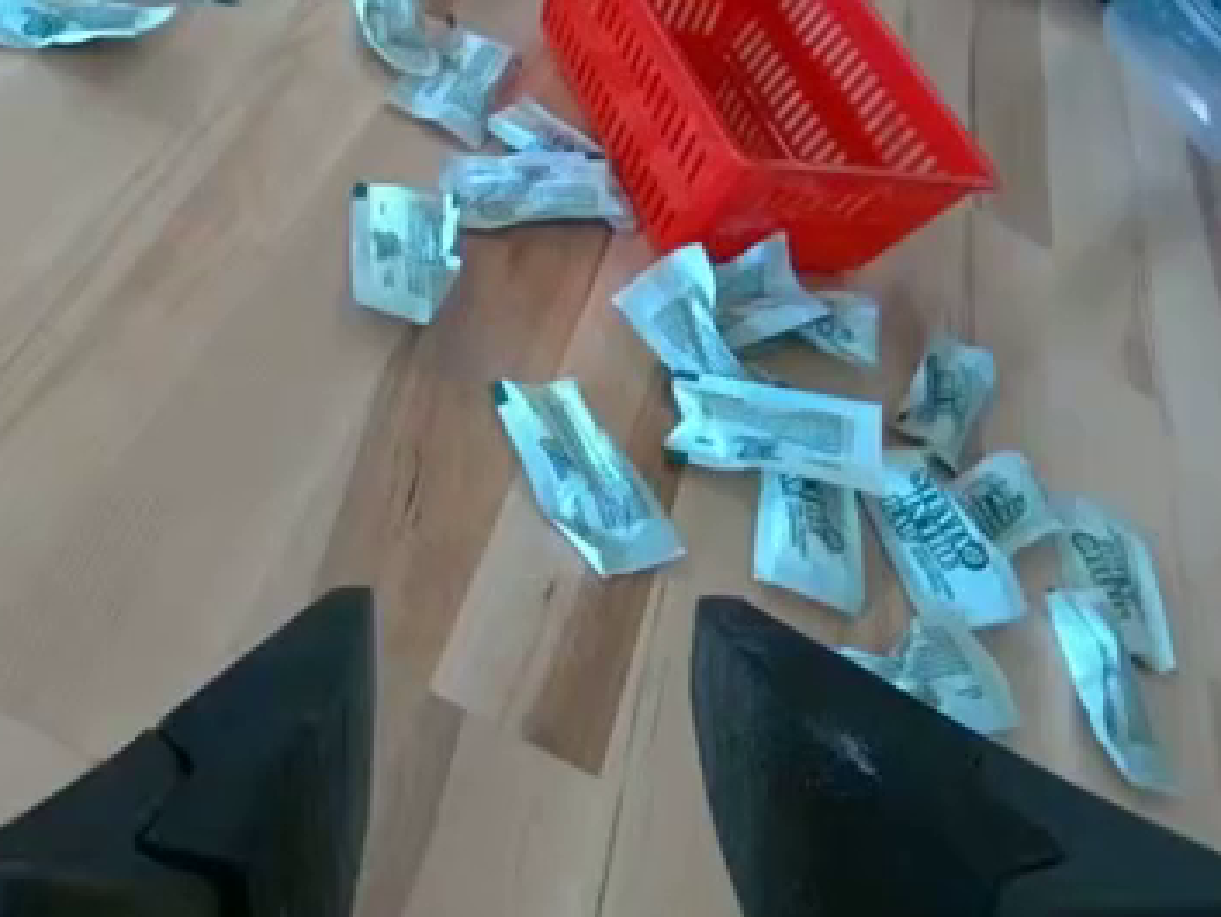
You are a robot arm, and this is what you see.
In image terms, the vertical direction the red perforated plastic basket near [773, 122] must move to reach the packet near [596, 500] is down.
toward the red perforated plastic basket near [773, 122], the camera-relative depth direction for the packet: farther
